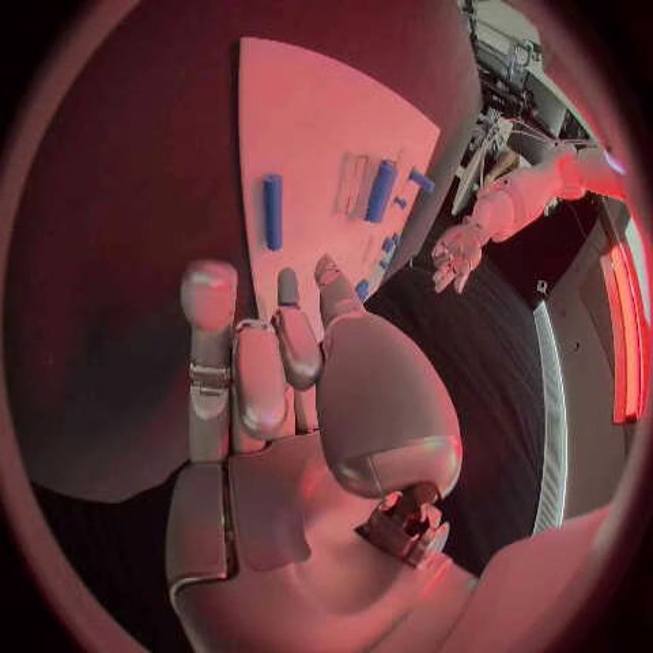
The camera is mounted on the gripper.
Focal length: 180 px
**Question:** If I'm looking through this camera, how far away is pixel (302, 124) in cm? Tell me briefly.
**Answer:** Pixel (302, 124) sits about 10.8 centimeters away.

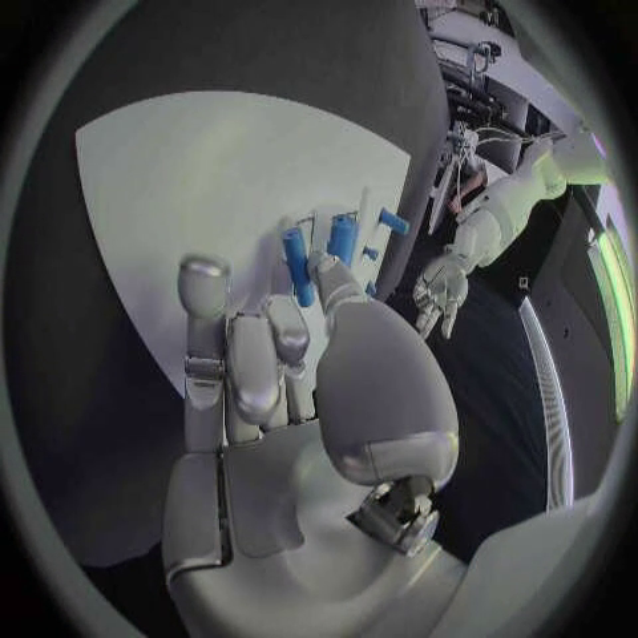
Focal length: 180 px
**Question:** If I'm looking through this camera, how far away is pixel (459, 319) in cm? Tell me briefly.
**Answer:** Pixel (459, 319) sits about 118.8 centimeters away.

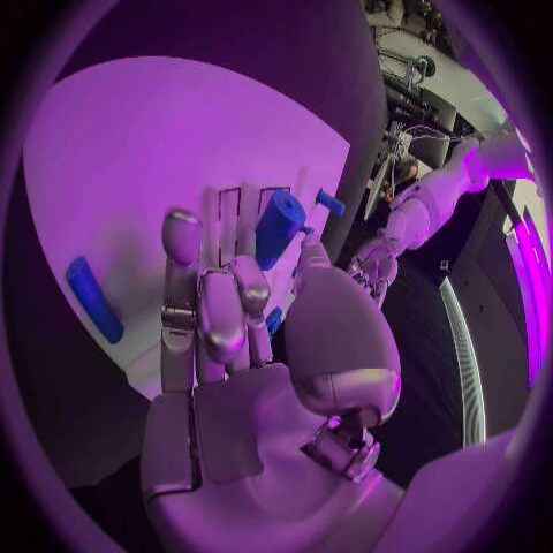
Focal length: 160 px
**Question:** If I'm looking through this camera, how far away is pixel (219, 220) in cm? Tell me briefly.
**Answer:** Pixel (219, 220) sits about 10.9 centimeters away.

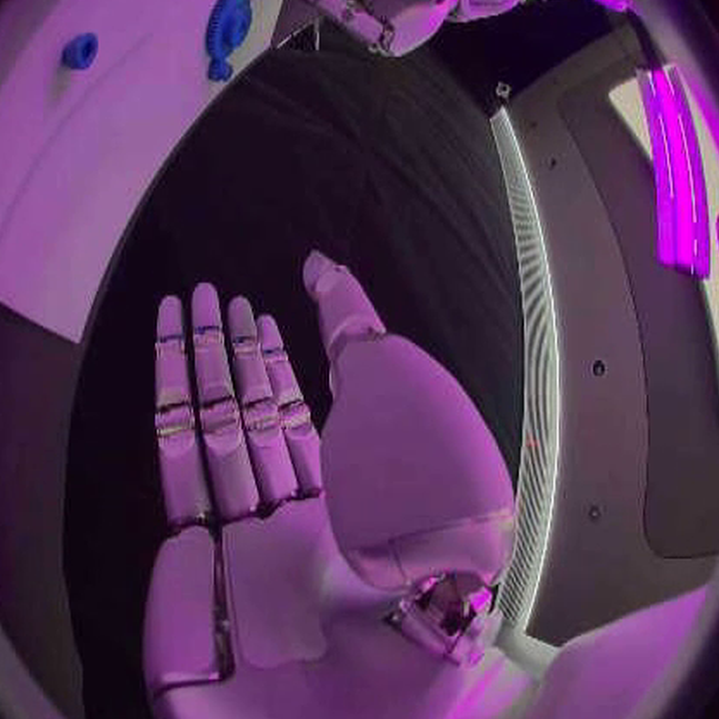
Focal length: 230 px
**Question:** If I'm looking through this camera, how far away is pixel (475, 147) in cm? Tell me briefly.
**Answer:** Pixel (475, 147) sits about 139.3 centimeters away.

